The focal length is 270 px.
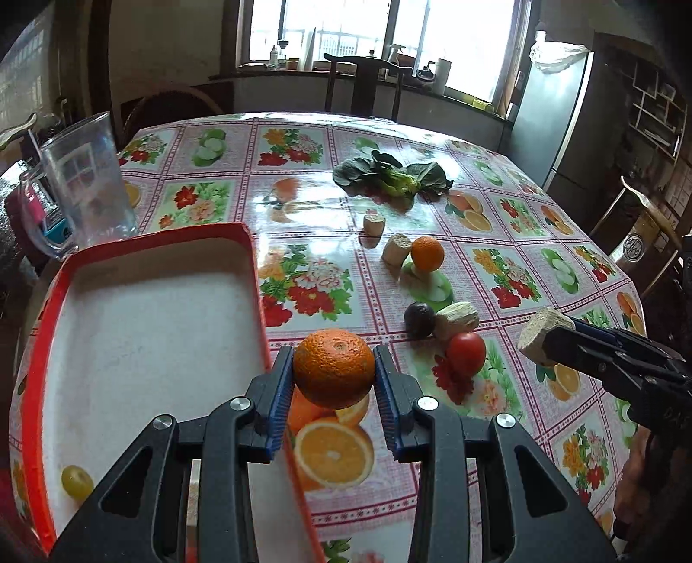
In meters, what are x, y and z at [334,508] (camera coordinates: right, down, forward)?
(0.001, 0.130, 0.114)

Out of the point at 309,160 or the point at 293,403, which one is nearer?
the point at 293,403

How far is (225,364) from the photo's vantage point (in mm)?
167

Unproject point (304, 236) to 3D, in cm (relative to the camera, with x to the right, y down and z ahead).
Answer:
(-2.9, -4.8, 26.6)

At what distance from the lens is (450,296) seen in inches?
9.33

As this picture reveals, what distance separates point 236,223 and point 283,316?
92mm

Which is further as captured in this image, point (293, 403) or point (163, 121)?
point (163, 121)

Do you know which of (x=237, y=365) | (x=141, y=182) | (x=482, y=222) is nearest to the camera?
(x=237, y=365)

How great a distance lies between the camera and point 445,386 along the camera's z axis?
0.175 meters

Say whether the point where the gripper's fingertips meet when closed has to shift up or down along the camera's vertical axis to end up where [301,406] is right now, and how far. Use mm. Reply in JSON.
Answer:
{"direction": "down", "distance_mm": 43}

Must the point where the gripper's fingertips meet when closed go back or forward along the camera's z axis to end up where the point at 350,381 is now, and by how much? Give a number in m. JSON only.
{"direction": "back", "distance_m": 0.030}

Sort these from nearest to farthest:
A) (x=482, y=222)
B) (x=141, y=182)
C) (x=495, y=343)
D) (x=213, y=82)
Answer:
1. (x=495, y=343)
2. (x=141, y=182)
3. (x=482, y=222)
4. (x=213, y=82)

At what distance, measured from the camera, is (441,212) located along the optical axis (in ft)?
1.091

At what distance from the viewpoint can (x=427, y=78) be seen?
1.160 meters

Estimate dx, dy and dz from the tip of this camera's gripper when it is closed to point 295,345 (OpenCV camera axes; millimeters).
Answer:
(-26, 9, 56)

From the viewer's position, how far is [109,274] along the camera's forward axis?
193 millimetres

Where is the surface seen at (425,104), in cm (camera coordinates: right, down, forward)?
(54.5, -105.4, 123.9)

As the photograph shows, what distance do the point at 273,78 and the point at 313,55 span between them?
0.279 metres

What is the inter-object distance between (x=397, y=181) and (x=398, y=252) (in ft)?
0.436

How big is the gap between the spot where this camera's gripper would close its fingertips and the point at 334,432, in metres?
0.060

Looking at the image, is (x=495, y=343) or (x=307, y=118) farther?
(x=307, y=118)

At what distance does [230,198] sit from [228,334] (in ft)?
0.614

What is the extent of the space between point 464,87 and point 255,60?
1317 millimetres

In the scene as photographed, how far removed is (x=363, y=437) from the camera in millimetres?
147

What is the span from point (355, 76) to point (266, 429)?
1518mm

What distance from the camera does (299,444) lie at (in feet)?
0.459

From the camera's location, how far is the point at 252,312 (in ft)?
0.644
